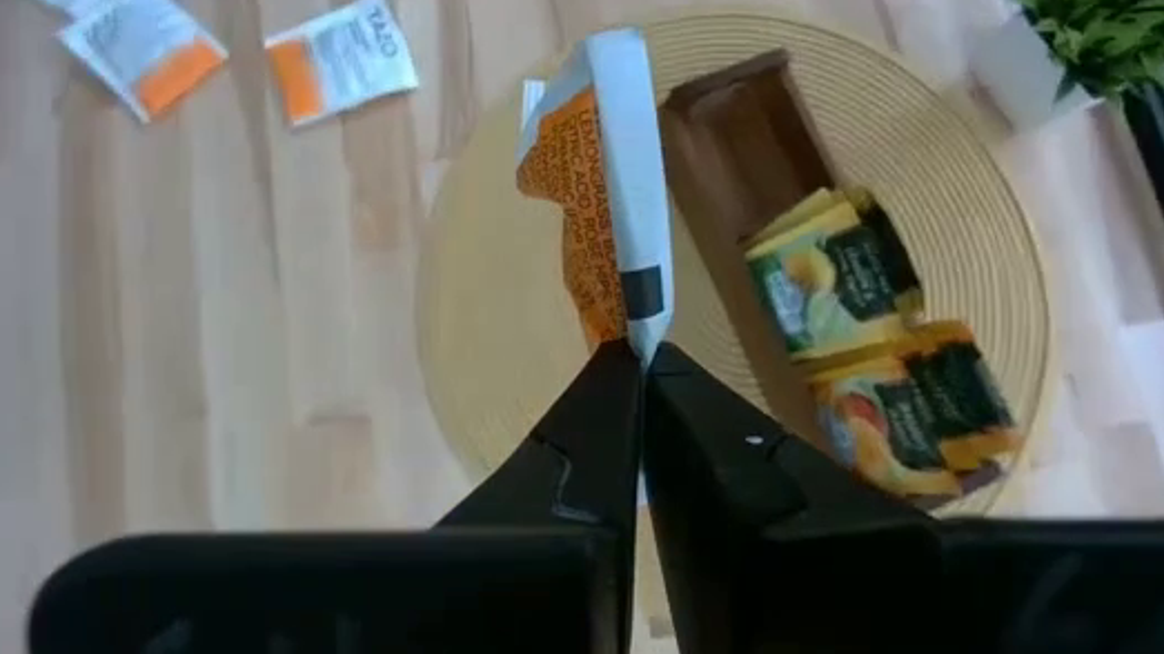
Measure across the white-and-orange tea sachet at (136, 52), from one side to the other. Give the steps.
Real size ≈ 6.5 cm
Edge pixels: (106, 83), (182, 8)
Size in pixels = √((182 - 106)² + (83 - 8)²) = 107 px
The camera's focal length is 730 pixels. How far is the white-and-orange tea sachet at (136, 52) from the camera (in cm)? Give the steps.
Depth = focal length × real size / size in pixels = 730 × 6.5 / 107 = 44.3 cm
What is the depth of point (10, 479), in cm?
38.5
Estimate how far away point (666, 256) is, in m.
0.10
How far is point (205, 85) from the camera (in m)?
0.44
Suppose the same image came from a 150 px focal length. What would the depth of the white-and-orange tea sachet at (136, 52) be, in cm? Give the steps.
Depth = focal length × real size / size in pixels = 150 × 6.5 / 107 = 9.1 cm
